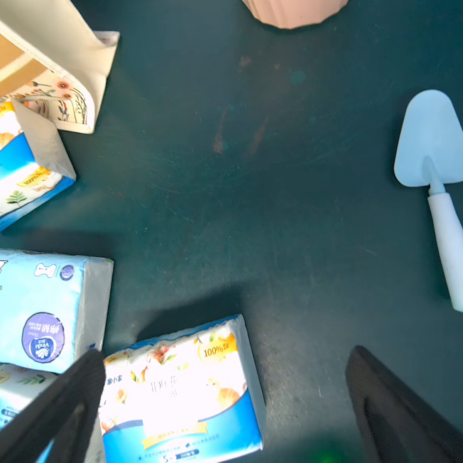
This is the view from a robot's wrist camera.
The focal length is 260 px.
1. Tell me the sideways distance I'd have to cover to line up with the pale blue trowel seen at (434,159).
right 22.1 cm
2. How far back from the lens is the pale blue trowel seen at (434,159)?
27.0 cm
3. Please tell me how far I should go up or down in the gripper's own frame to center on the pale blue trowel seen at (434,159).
up 1.9 cm
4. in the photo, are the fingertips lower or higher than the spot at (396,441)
higher
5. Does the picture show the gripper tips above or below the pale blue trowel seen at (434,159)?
below
